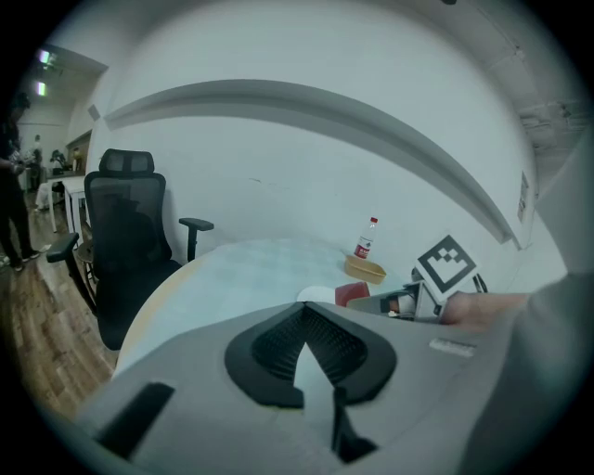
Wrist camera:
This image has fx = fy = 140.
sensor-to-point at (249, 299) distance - 27.7 centimetres
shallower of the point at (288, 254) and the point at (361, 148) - the point at (288, 254)
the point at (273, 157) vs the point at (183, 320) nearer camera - the point at (183, 320)
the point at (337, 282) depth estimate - 43.9 centimetres
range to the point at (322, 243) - 80.0 centimetres
